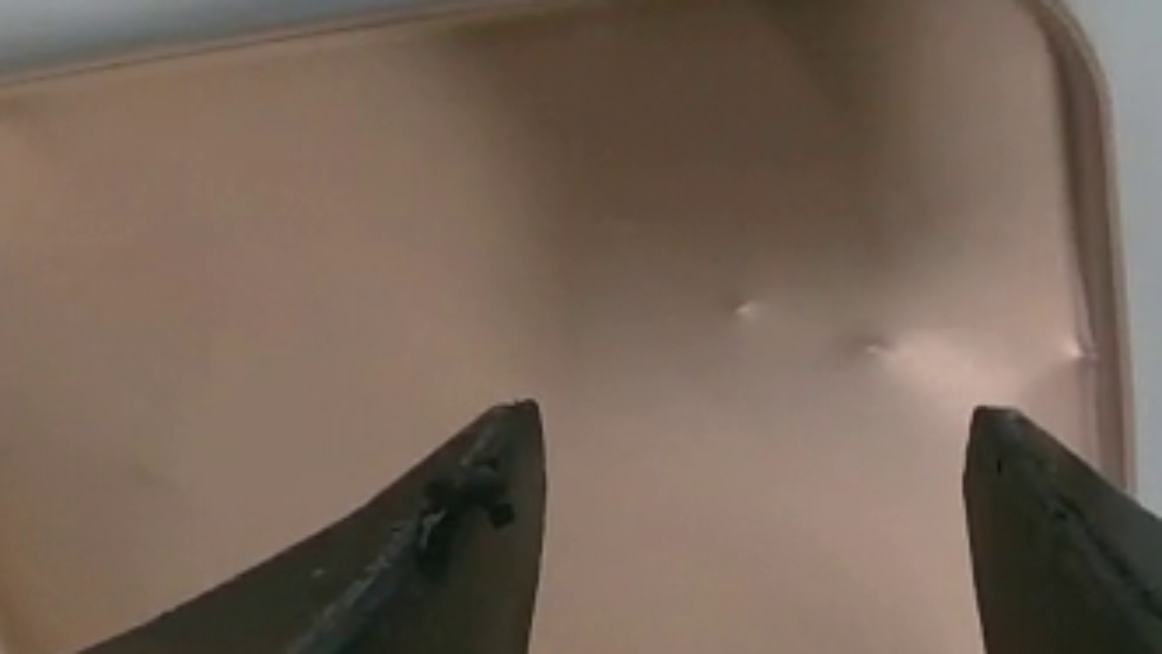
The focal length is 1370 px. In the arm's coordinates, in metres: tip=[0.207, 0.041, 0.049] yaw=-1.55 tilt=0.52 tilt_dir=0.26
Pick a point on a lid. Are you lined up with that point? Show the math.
Lid: pixel (768, 218)
Going straight down, the gripper lands at: (793, 310)
Gap right in the picture ≈ -0.003 m
Gap up in the picture ≈ 0.013 m
Picture right, in the arm's axes = (cos(yaw), sin(yaw)) = (cos(-1.55), sin(-1.55)) = (0.021, -1.000)
Picture up, in the arm's axes = (-sin(yaw), cos(yaw)) = (1.000, 0.021)
Move = gap right × picture right + gap up × picture up = -0.003 × (0.021, -1.000) + 0.013 × (1.000, 0.021) = (0.013, 0.003) m
Target = tip + move = (0.207, 0.041) + (0.013, 0.003) = (0.220, 0.044) m
Length of the move = √(0.013² + 0.003²) = 0.013 m
Lined up (within 0.02 m)? 0.013 < 0.02, so yes
